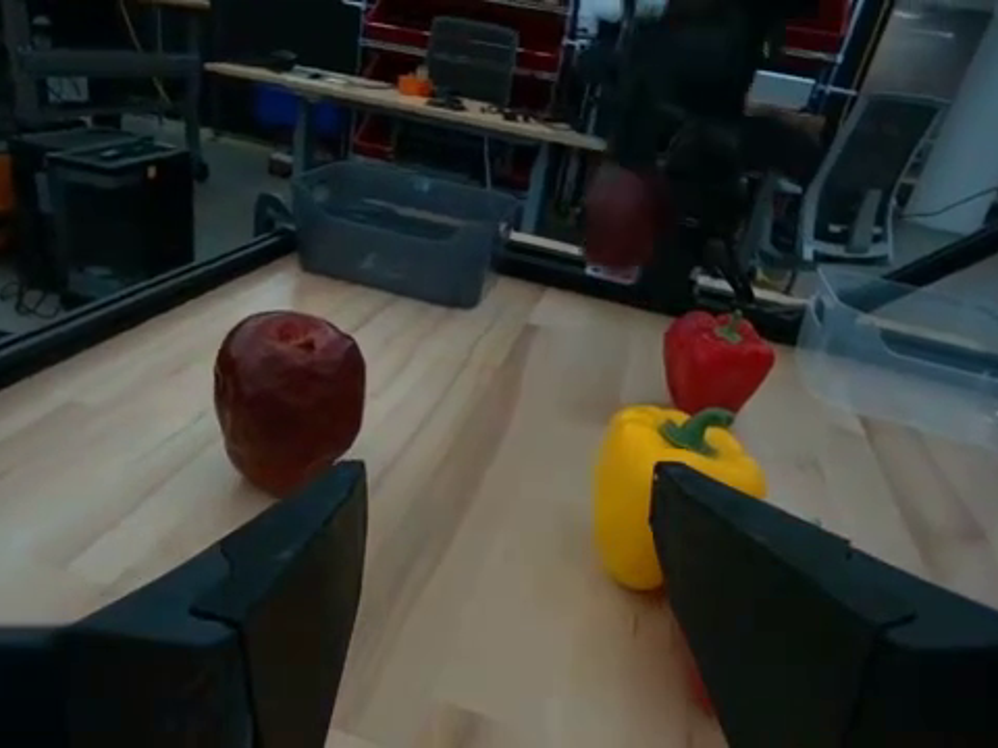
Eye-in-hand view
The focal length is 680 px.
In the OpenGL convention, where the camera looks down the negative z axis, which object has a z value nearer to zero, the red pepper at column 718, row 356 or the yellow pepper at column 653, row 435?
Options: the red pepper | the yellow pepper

the yellow pepper

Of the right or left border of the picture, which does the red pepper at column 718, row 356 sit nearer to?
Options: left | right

right

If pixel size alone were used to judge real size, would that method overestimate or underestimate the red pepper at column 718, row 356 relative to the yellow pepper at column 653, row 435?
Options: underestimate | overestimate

underestimate

